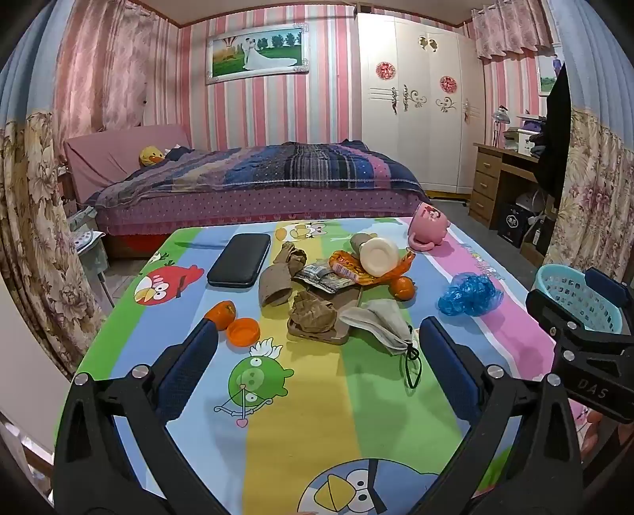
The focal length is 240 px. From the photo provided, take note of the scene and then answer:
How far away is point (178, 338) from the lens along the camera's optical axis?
0.262m

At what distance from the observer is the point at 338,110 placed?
2.693 meters

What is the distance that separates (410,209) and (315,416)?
3.832 feet

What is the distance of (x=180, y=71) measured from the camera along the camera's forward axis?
2251mm

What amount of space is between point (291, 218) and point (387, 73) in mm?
2029

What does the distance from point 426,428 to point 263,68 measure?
3.388m

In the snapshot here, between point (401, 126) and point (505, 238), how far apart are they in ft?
5.004

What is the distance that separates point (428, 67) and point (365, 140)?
3.938 feet

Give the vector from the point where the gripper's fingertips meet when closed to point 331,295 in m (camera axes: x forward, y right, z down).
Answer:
(0.207, 0.020, 0.026)

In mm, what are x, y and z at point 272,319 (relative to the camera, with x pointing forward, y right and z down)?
(302, -57, 86)

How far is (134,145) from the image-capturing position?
67.30 inches

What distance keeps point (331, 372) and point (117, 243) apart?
1739 mm

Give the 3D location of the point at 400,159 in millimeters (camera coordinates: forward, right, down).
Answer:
(2406, 896, -996)

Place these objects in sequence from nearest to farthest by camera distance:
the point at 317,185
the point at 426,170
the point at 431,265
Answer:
the point at 431,265, the point at 317,185, the point at 426,170

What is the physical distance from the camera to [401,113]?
2.169m

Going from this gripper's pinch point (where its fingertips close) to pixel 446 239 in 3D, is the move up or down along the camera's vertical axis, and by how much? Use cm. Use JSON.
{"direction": "up", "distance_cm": 6.3}

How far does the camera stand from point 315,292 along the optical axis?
344 mm

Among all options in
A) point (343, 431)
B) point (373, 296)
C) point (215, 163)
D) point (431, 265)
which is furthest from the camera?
point (215, 163)

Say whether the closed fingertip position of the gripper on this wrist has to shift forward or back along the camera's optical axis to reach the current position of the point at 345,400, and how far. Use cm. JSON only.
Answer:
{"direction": "forward", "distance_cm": 7.0}

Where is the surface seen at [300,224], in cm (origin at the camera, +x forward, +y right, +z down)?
(53.6, -3.7, -6.0)

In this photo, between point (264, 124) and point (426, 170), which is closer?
point (426, 170)

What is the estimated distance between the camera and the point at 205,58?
2.211 m

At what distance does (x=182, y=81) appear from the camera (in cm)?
233.2

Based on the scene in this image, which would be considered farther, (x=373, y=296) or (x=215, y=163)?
(x=215, y=163)

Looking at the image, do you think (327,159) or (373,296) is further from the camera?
(327,159)

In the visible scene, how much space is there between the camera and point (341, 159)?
1227 mm

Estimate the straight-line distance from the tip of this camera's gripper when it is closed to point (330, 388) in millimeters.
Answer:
129
